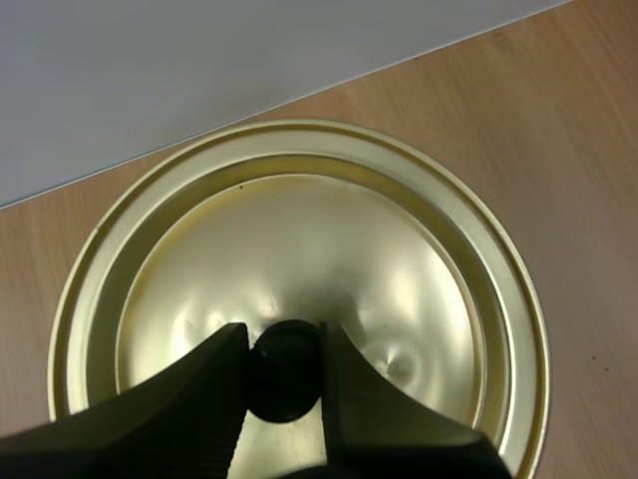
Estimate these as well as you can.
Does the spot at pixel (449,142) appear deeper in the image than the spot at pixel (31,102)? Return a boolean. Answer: true
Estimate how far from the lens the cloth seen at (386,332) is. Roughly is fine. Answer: I can't tell, because I don't see any cloth.
